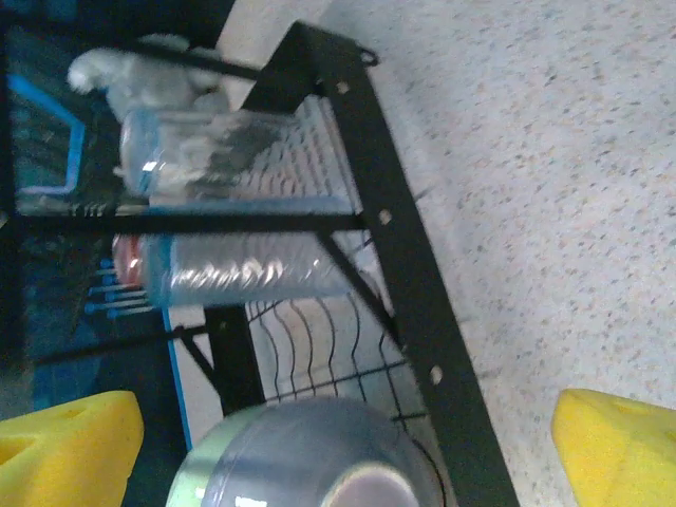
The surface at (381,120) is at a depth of 284 millimetres.
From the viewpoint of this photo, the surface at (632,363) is 198 millimetres away.
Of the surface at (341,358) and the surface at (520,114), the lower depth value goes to the surface at (520,114).
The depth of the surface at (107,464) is 82 millimetres.
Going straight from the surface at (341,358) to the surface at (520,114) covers 225 millimetres.
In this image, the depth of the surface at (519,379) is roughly 245 millimetres.
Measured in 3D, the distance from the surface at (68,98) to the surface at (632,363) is 712 millimetres.
